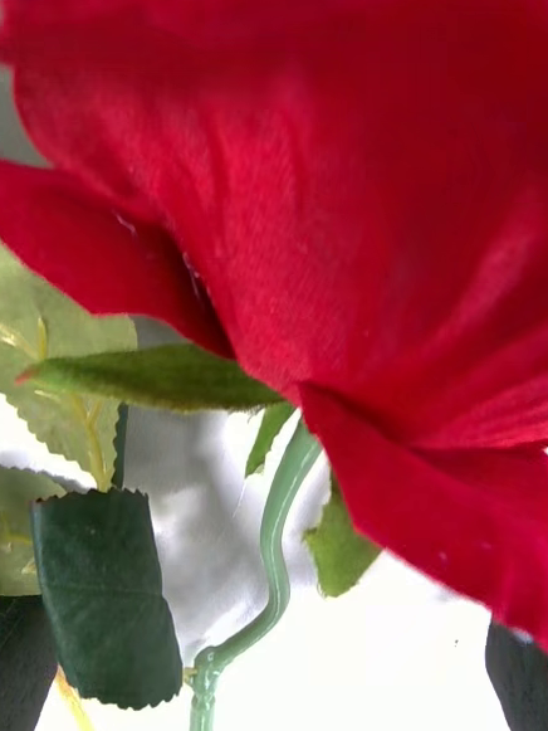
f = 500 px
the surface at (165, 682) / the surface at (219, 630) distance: 36 millimetres
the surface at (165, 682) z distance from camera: 83 millimetres
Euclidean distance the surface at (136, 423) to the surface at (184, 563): 35 millimetres
